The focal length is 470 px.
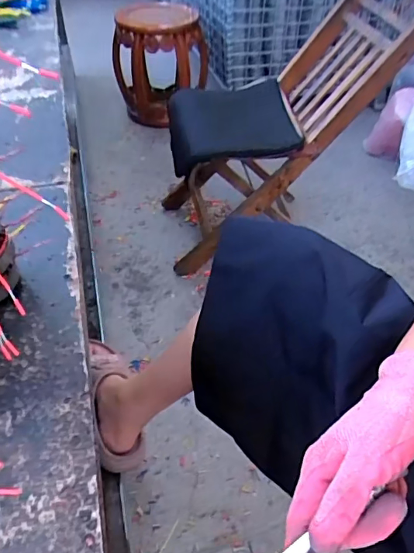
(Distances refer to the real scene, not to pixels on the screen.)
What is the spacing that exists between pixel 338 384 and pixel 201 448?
0.550 m

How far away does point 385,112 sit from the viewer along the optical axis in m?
1.594

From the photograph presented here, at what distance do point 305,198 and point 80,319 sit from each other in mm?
1191

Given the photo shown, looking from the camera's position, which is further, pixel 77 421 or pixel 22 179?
pixel 22 179

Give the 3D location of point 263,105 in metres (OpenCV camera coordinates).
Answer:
(0.149, -0.452, 1.234)

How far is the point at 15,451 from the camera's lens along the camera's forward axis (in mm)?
366

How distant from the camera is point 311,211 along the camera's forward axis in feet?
4.883

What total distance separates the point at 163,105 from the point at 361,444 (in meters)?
1.747

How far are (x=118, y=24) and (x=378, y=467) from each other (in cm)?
166.7

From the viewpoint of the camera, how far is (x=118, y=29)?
5.177 feet

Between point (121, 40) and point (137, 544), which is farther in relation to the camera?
point (121, 40)

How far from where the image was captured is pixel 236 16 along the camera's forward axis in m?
1.547

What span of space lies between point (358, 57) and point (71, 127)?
993 millimetres

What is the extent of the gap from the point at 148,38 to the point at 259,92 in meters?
0.484

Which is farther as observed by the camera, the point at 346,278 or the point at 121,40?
the point at 121,40

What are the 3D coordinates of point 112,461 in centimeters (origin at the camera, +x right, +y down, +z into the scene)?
(-14.8, 28.9, 73.9)

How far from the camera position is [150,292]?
4.047ft

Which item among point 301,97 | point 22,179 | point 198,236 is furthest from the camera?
point 198,236

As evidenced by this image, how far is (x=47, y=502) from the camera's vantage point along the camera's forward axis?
337 mm

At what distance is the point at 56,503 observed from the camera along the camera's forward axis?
13.23 inches

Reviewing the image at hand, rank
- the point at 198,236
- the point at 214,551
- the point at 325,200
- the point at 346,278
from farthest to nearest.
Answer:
the point at 325,200, the point at 198,236, the point at 214,551, the point at 346,278

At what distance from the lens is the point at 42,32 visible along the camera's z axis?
3.453 ft

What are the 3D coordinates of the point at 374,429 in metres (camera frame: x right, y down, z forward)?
(0.106, 0.097, 0.292)
